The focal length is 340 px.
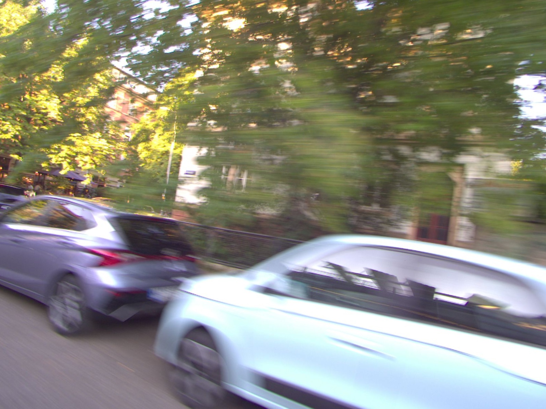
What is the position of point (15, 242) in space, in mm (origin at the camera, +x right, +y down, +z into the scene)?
(-3252, 467, 4206)

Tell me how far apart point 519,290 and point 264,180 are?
2.05 m

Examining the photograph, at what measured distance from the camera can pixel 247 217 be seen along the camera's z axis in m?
3.08

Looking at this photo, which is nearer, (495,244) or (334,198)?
(334,198)

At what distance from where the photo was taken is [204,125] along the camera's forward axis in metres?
3.30

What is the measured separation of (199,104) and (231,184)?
771 mm

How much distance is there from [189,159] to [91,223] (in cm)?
170

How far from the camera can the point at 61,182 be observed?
30.2m

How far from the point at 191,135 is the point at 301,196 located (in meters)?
1.19

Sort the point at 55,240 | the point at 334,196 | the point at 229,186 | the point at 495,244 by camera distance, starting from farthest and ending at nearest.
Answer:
the point at 495,244
the point at 55,240
the point at 229,186
the point at 334,196

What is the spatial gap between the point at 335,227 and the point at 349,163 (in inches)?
72.7

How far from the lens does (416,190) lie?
24.7 feet

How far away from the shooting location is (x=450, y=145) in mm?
5859

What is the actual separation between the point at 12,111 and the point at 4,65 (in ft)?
81.6

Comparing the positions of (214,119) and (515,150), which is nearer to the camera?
(214,119)

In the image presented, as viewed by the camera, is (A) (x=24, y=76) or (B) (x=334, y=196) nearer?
(B) (x=334, y=196)

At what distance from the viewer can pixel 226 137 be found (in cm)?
366

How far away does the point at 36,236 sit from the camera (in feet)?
13.3

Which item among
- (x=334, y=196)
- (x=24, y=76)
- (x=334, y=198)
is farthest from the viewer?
(x=24, y=76)

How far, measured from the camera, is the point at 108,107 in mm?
5457

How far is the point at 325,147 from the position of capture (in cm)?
294

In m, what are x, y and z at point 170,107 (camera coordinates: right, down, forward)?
(-0.97, -0.87, 3.18)

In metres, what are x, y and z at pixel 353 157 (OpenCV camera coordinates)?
(0.66, -0.38, 2.80)
